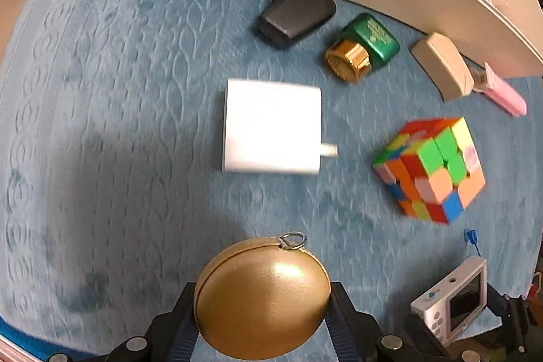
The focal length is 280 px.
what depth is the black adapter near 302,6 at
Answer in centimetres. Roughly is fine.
~15 centimetres
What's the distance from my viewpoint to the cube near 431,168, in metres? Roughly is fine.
~0.15 metres
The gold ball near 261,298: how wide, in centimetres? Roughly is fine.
~5 centimetres
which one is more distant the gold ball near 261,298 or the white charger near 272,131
The white charger
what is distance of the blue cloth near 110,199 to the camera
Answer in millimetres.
~166 millimetres
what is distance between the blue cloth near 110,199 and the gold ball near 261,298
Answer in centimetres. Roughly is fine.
~13 centimetres
